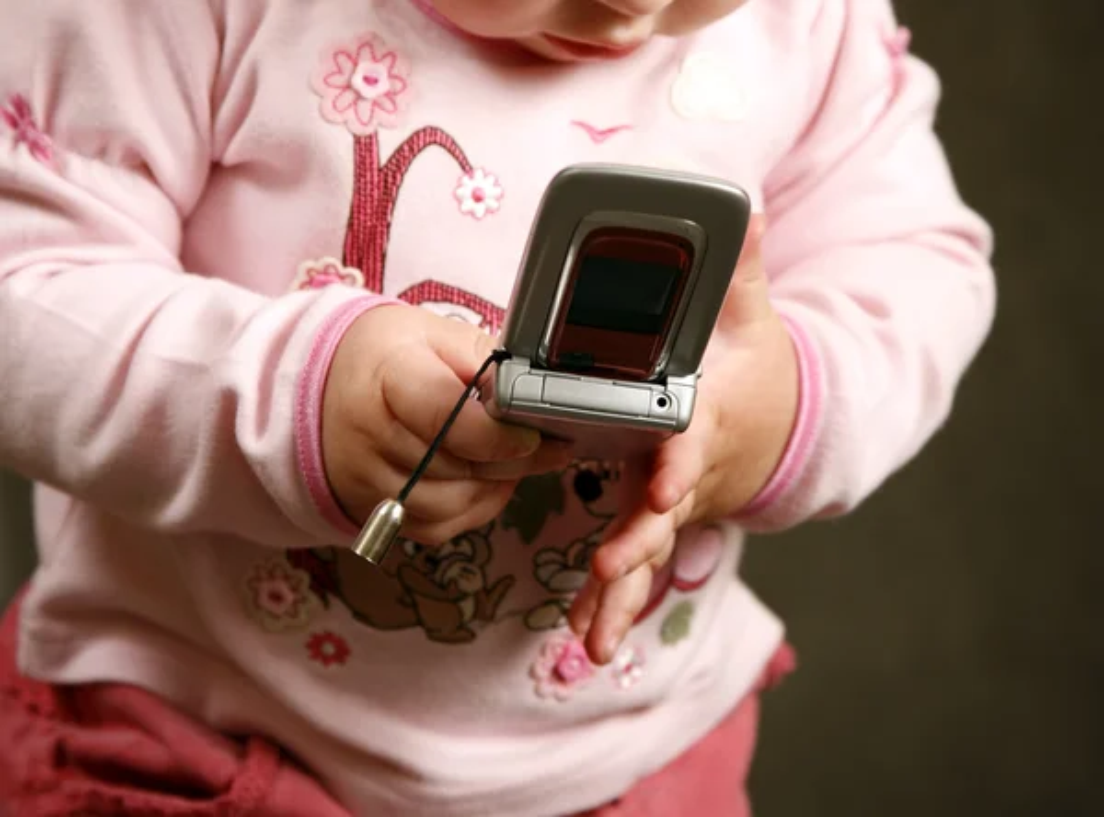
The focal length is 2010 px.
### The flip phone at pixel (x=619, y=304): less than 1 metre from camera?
yes

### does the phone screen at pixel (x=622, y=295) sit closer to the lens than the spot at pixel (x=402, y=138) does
yes

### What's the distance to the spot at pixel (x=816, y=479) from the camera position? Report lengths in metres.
0.641 metres

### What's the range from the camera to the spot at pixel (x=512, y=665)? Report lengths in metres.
0.671 metres

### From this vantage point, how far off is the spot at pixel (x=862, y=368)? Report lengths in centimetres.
65.2 centimetres

